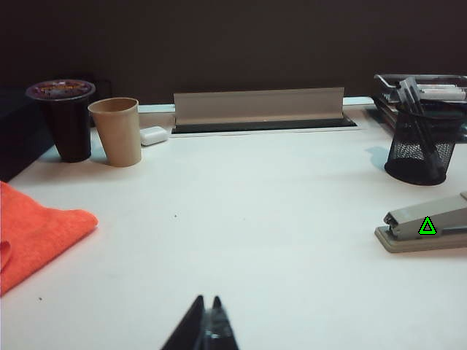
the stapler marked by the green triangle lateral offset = right 8.0 inches
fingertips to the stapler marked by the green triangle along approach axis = 8.5 inches
